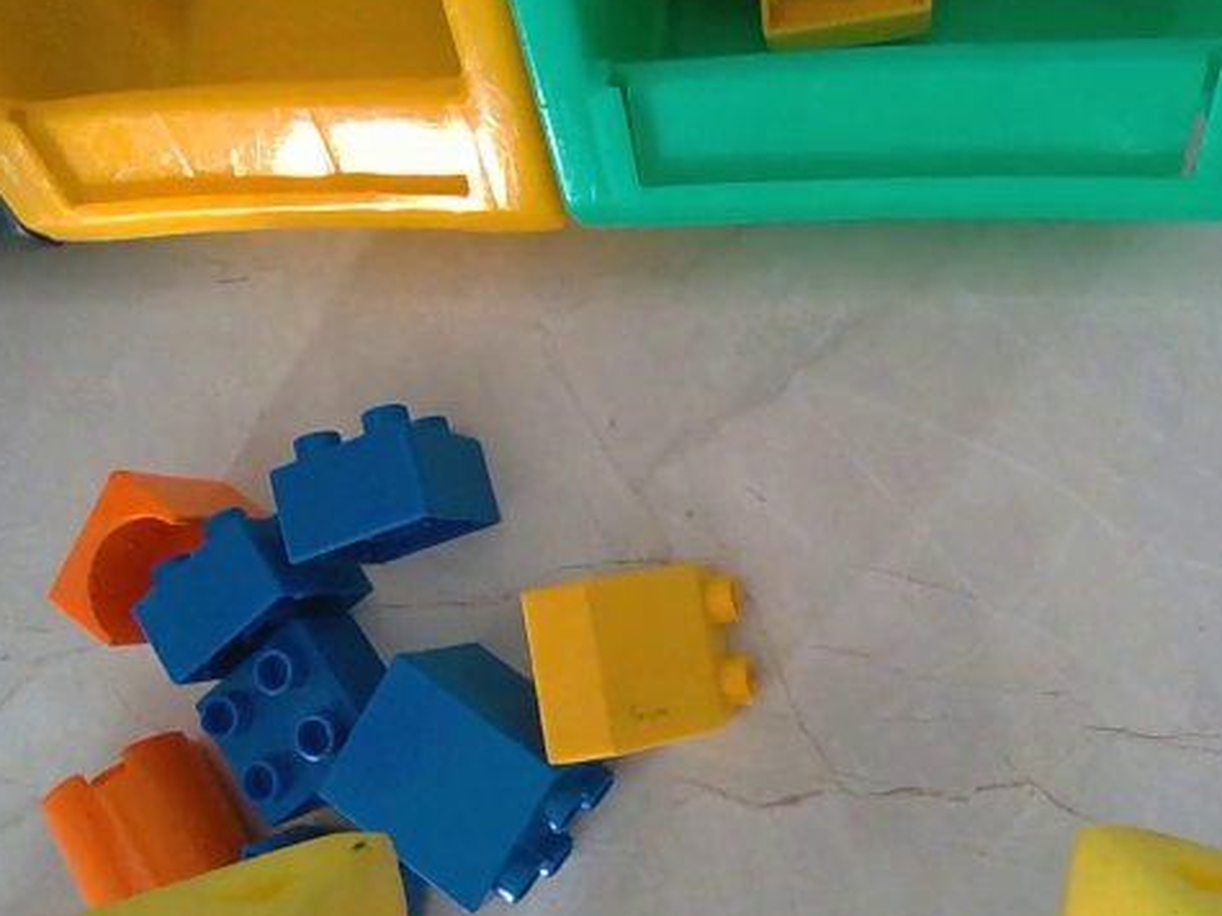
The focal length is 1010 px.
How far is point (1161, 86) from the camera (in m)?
0.150
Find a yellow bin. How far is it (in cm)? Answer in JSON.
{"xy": [240, 140], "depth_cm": 18.8}
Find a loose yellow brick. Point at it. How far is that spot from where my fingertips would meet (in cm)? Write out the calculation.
Where the fingertips would meet: at (729, 883), depth ~ 9.3 cm
Loose yellow brick: at (636, 662), depth ~ 18.2 cm
Forward = object depth - fingertip depth = 18.2 - 9.3 = 8.9 cm
Right of the fingertips ~ -1.5 cm
Down from the fingertips ~ -0.6 cm
Straight-line distance = sqrt(forward**2 + right**2 + down**2) = sqrt(8.9**2 + (-1.5)**2 + (-0.6)**2) = 9.0 cm
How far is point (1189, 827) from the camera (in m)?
0.183
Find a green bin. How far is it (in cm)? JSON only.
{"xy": [906, 140], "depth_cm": 16.3}
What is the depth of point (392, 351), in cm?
22.7
